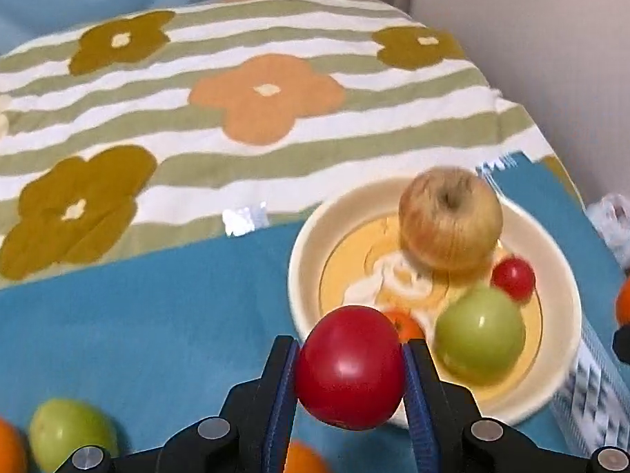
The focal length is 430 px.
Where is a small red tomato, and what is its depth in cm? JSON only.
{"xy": [352, 359], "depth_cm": 10.2}
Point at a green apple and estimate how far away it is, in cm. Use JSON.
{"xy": [482, 331], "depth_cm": 22.3}
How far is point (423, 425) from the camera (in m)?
0.083
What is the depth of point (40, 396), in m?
0.211
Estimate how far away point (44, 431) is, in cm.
16.2
